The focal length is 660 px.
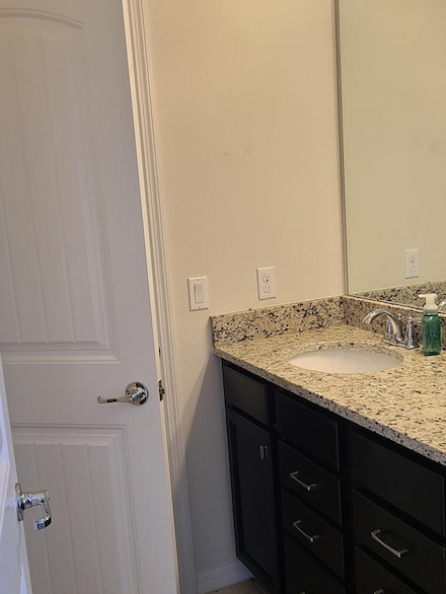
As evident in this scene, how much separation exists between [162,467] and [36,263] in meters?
0.65

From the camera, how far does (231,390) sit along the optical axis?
7.46 ft

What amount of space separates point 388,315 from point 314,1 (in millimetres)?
1135

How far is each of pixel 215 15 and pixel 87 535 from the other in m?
1.69

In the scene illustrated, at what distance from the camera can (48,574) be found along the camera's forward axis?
1.93 meters

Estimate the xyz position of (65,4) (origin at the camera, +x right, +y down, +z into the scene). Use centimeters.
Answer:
(-39, -72, 167)

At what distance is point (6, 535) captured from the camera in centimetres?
85

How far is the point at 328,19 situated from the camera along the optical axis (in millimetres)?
2396

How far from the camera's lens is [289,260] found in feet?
7.97

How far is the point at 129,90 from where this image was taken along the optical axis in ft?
5.53

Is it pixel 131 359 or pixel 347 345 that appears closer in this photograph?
pixel 131 359

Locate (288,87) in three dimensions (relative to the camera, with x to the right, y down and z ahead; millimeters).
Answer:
(230, -733, 2351)

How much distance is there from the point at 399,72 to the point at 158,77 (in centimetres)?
81

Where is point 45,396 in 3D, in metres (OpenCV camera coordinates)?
(-0.50, 0.28, 1.84)

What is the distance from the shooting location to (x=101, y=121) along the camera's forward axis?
1.71 m

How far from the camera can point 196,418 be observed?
2.35 m

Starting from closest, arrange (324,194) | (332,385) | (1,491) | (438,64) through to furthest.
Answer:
(1,491) → (332,385) → (438,64) → (324,194)

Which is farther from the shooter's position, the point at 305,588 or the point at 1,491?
the point at 305,588

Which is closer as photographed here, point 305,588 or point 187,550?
point 305,588

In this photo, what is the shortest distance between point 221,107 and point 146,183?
376 millimetres

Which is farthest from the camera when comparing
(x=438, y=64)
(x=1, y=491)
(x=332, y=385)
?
(x=438, y=64)

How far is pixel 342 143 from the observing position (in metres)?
2.45

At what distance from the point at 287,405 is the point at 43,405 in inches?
27.2
